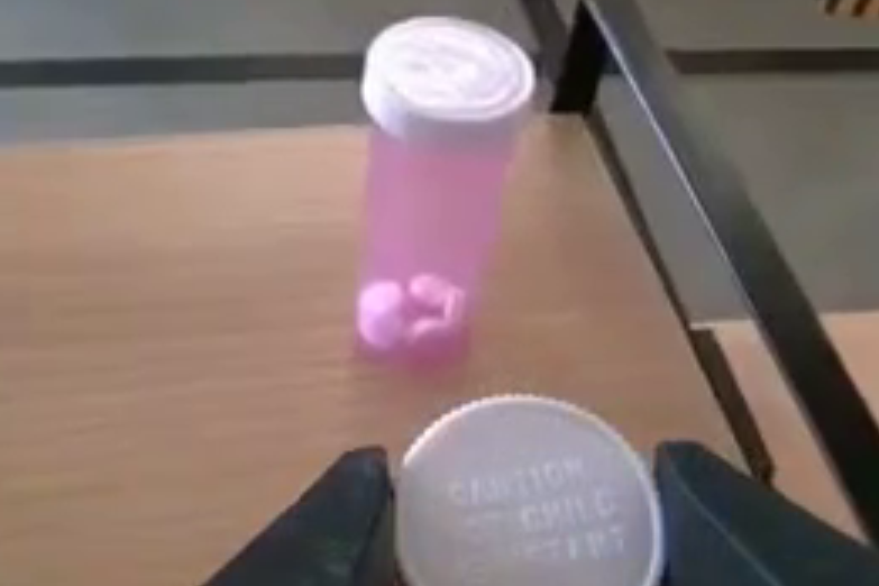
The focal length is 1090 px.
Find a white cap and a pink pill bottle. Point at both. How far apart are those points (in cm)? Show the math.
White cap: pixel (530, 516), depth ≈ 9.9 cm
Pink pill bottle: pixel (449, 72), depth ≈ 17.0 cm
Offset across the image ≈ 5.6 cm
Depth offset = 17.0 - 9.9 = 7.1 cm
Distance = sqrt(offset across the image^2 + depth offset^2) = sqrt(5.6^2 + 7.1^2) = 9.0 cm
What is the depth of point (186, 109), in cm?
175.5
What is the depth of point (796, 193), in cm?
183.5
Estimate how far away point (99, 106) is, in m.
1.730
